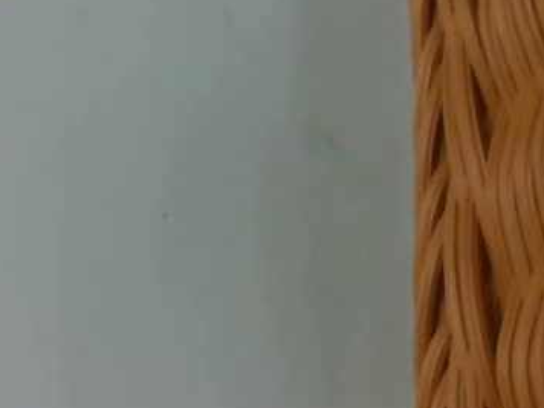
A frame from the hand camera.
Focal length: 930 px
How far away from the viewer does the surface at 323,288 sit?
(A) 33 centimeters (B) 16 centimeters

A

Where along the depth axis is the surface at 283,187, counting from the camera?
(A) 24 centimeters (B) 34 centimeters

B

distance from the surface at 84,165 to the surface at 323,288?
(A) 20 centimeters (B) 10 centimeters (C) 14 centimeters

B

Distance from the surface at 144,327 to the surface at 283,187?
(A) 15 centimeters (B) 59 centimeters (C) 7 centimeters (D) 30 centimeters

C

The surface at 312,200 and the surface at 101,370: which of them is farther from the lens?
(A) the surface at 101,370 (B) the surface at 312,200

B

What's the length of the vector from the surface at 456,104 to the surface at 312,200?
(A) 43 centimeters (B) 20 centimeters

B

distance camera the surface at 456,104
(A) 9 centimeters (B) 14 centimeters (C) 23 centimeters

B

